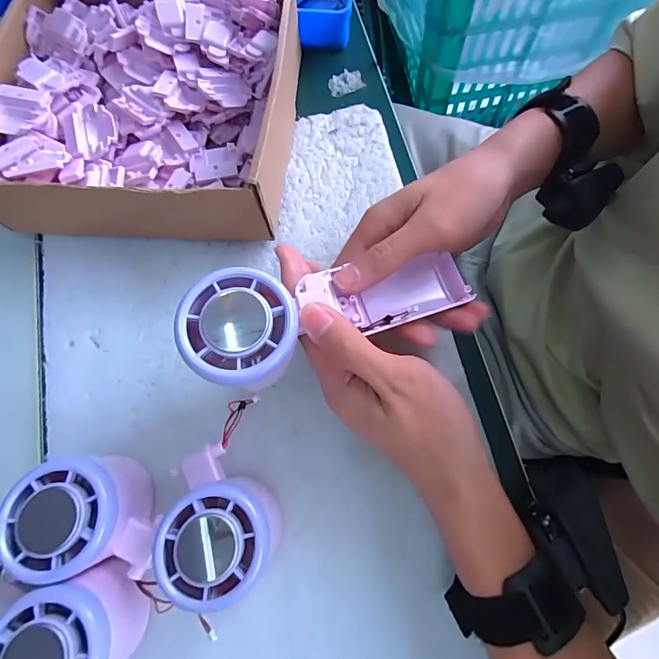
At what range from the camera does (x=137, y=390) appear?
31.0 centimetres

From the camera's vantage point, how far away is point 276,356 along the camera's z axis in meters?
0.207

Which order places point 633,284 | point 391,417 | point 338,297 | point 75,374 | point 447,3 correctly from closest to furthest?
point 391,417
point 338,297
point 633,284
point 75,374
point 447,3

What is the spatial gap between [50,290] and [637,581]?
502mm

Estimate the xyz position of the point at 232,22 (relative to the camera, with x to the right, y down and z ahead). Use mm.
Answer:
(-74, -239, 317)

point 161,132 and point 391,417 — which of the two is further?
point 161,132

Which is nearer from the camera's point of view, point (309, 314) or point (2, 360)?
point (309, 314)

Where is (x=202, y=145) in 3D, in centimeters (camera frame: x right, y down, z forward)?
(-9.8, -14.6, 33.5)

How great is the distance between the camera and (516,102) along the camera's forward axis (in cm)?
64.0

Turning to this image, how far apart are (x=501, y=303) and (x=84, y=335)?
0.369 m

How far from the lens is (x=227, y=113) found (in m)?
0.324

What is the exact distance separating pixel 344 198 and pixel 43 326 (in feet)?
0.759

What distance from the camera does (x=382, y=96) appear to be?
35.3 centimetres

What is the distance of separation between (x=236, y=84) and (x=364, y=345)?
24.0 centimetres

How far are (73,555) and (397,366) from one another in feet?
0.604

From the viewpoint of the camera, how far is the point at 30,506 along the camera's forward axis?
24.4 centimetres

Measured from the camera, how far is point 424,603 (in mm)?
271

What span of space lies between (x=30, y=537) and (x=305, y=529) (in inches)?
5.46

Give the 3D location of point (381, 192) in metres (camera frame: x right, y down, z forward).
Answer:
(0.042, -0.109, 0.327)

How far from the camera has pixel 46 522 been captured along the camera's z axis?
24.4 centimetres

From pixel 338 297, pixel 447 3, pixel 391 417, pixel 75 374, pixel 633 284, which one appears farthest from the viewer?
pixel 447 3

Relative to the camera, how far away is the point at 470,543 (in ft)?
0.742

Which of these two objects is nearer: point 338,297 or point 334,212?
point 338,297
